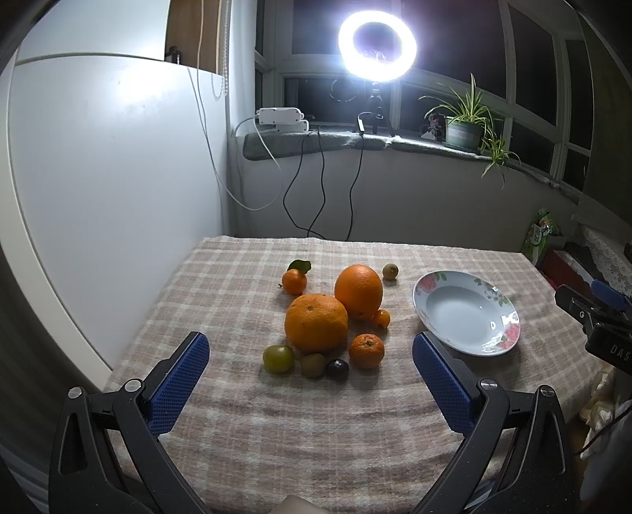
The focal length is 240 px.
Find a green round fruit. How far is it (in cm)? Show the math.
Position in the image: (277, 358)
Opposite edges: (262, 361), (295, 358)
Span in pixels = √((295 − 262)² + (361 − 358)²) = 33 px
Actual span ≈ 3.5 cm
Distance = focal length × actual span / span in pixels = 240 × 3.5 / 33 = 25.5 cm
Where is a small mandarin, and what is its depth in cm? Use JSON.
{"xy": [366, 351], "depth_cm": 24.1}
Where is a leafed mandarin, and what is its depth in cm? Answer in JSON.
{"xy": [294, 281], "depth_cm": 35.0}
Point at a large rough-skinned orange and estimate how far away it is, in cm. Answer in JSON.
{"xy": [316, 322], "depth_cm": 25.1}
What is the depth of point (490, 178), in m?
0.64
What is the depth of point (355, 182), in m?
0.69
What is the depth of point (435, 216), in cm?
73.6
